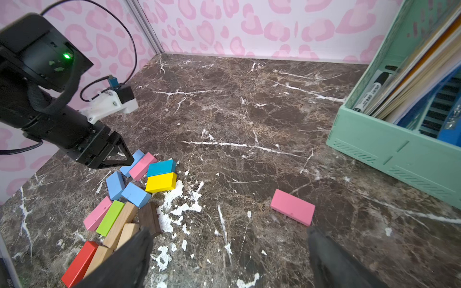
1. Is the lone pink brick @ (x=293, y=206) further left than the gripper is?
no
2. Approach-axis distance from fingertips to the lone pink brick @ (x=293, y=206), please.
12.2 centimeters ahead.
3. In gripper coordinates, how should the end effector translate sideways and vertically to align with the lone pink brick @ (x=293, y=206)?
Move 9.8 centimeters to the right and 10.4 centimeters down.
